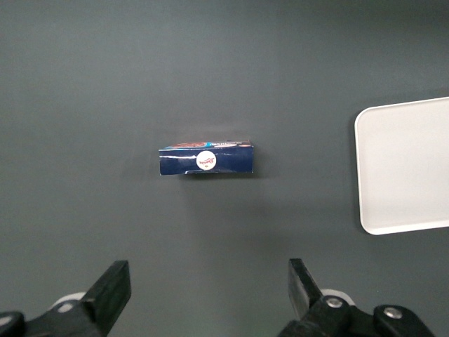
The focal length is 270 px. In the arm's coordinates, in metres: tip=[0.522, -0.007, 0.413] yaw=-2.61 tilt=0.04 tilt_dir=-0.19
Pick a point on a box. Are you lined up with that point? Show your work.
Box: at (206, 159)
Where the gripper would land: (226, 170)
Offset right in the picture ≈ -0.027 m
Offset up in the picture ≈ 0.035 m
Picture right, in the arm's axes = (cos(yaw), sin(yaw)) = (cos(-2.61), sin(-2.61)) = (-0.862, -0.507)
Picture up, in the arm's axes = (-sin(yaw), cos(yaw)) = (0.507, -0.862)
Move = offset right * picture right + offset up * picture up = -0.027 * (-0.862, -0.507) + 0.035 * (0.507, -0.862) = (0.041, -0.016) m
Target = tip + move = (0.522, -0.007) + (0.041, -0.016) = (0.563, -0.023) m
Distance to move = sqrt(0.041^2 + (-0.016)^2) = 0.044 m
Lined up (within 0.02 m)? 0.044 >= 0.02, so no
